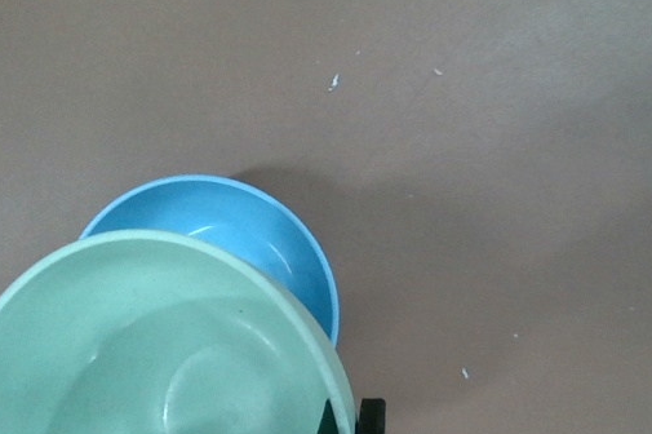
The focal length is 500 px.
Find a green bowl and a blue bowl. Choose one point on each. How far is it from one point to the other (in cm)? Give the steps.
Green bowl: pixel (142, 361), depth ≈ 18.6 cm
Blue bowl: pixel (225, 212), depth ≈ 26.5 cm
Gap across the image ≈ 6.1 cm
Depth gap = 26.5 - 18.6 = 7.9 cm
Total distance = √(gap across the image² + depth gap²) = √(6.1² + 7.9²) = 10.0 cm
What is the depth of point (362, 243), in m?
0.296
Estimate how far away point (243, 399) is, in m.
0.195
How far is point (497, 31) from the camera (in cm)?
28.3
